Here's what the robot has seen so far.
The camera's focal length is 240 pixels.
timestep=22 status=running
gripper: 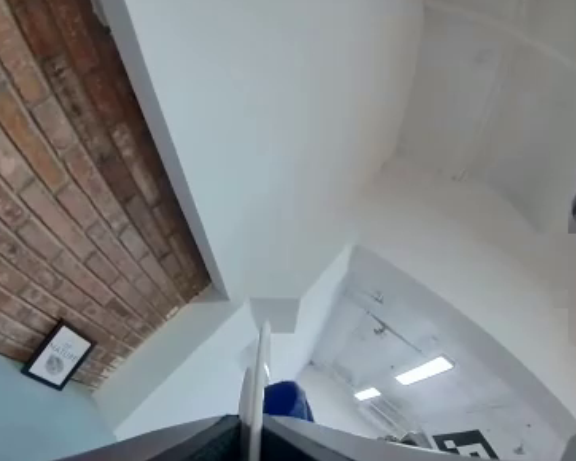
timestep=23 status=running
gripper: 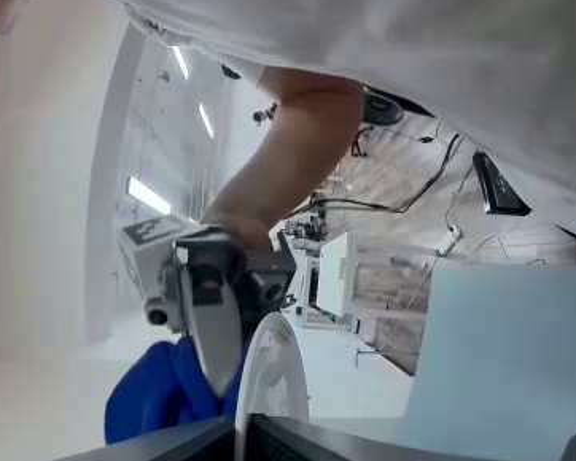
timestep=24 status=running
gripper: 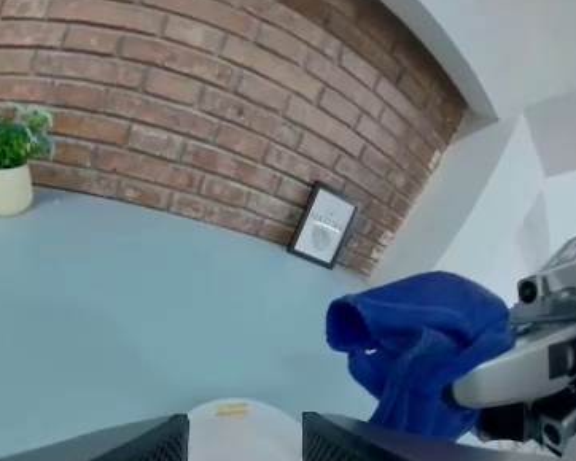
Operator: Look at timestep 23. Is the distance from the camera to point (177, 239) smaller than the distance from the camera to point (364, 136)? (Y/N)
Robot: Y.
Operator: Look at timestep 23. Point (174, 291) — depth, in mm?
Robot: 176
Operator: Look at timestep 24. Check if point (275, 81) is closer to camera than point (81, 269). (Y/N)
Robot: N.
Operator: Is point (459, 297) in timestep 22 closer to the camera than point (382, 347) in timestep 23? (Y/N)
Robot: Y.
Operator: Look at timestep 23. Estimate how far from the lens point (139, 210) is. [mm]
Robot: 2907
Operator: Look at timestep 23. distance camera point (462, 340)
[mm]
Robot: 571
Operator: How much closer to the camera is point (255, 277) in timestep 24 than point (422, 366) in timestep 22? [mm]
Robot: 2014
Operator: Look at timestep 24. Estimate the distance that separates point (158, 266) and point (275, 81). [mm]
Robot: 470
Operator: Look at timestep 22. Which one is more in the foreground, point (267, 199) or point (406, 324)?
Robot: point (267, 199)
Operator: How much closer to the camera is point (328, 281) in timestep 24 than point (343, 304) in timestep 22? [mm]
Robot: 2510
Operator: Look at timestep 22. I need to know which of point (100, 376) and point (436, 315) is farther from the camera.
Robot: point (436, 315)
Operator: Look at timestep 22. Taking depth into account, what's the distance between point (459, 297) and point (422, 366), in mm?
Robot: 2023
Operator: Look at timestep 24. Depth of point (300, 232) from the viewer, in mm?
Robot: 660
